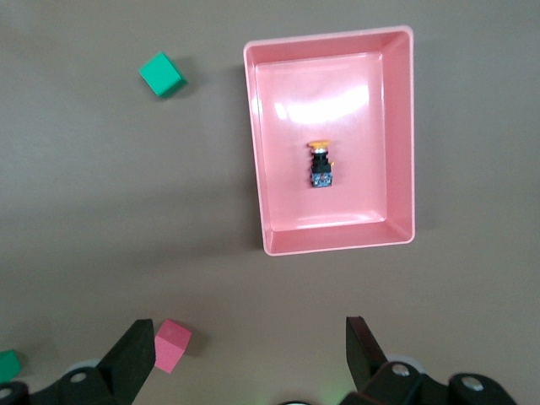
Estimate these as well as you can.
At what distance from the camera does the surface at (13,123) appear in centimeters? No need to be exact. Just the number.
58

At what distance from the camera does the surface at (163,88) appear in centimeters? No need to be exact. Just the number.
52

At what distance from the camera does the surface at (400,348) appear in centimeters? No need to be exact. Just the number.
68

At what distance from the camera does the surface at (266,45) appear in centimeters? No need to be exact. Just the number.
47

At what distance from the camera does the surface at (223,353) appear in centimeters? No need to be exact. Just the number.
68

